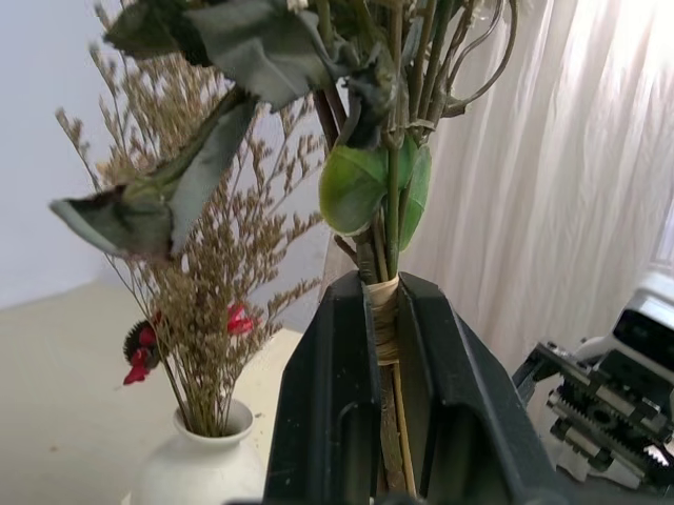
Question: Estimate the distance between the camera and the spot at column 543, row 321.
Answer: 1173 mm

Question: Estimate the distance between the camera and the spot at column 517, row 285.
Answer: 1168 mm

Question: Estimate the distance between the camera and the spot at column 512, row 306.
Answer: 1180 mm

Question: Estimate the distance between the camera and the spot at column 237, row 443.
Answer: 243 mm

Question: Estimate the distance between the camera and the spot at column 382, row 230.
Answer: 87 mm

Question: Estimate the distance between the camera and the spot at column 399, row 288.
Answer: 90 mm

